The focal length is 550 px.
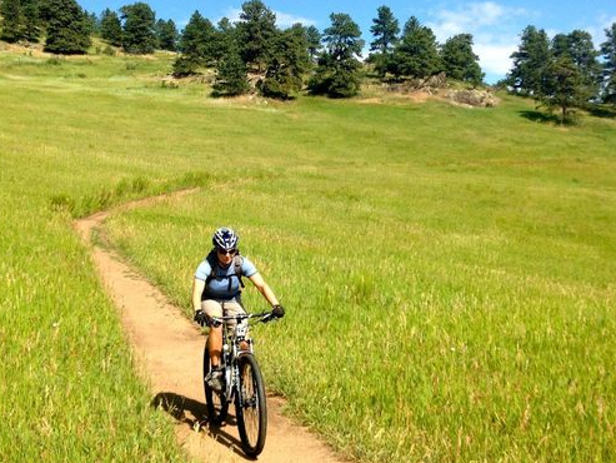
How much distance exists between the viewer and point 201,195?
1297 inches

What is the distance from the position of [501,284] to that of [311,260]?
5561mm

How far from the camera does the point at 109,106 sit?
7667 cm

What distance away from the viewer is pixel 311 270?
605 inches

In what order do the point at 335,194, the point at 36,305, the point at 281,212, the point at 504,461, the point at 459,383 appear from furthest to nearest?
the point at 335,194 → the point at 281,212 → the point at 36,305 → the point at 459,383 → the point at 504,461

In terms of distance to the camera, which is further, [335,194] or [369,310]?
[335,194]

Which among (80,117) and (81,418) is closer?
(81,418)

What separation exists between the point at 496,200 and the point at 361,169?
55.6 feet

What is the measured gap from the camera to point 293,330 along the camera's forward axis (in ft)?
35.2

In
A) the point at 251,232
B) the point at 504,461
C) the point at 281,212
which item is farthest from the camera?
the point at 281,212

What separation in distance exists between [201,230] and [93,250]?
14.6 ft

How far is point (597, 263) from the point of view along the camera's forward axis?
1019 inches

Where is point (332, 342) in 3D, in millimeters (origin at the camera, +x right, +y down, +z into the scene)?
(457, 1918, 9808)

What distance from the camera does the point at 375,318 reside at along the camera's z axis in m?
10.8

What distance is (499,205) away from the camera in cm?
3942

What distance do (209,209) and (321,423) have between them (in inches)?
855

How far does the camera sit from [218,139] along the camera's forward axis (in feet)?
215

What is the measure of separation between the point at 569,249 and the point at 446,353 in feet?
75.4

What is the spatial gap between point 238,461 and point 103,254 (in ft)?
41.8

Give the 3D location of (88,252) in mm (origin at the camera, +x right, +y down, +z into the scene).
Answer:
(-6225, 550, 16289)

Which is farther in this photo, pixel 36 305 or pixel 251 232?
pixel 251 232

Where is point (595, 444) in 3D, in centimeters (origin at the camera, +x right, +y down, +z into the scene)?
(321, 237, 613)

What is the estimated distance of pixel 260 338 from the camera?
34.9 ft
